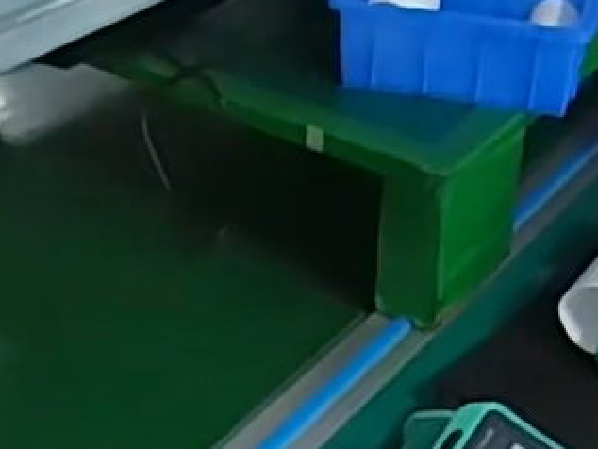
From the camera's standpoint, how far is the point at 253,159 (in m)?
0.665

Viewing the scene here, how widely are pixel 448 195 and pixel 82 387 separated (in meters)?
0.465

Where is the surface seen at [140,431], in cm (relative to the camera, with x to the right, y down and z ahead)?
(-13.3, 17.4, 97.3)

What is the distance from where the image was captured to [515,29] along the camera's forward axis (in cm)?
62.6

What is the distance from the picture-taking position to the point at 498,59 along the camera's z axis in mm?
634

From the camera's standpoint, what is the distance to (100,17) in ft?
1.738

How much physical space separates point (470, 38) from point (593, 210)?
0.197 meters

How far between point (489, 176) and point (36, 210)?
0.440 metres

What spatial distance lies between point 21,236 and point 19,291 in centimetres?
4.4

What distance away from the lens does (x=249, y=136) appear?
0.658 metres

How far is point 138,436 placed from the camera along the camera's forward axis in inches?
38.28

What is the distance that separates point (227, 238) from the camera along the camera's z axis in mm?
703

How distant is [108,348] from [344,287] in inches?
13.71

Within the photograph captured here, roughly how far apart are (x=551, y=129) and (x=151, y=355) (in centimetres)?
38.2

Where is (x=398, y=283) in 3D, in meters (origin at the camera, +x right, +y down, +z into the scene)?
(0.057, 0.034, 0.656)

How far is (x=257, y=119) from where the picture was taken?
650mm

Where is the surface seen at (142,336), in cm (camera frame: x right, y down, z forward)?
(-13.1, 9.5, 97.9)

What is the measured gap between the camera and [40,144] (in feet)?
3.134

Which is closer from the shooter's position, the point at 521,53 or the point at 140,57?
the point at 521,53

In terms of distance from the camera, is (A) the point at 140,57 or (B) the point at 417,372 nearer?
(B) the point at 417,372
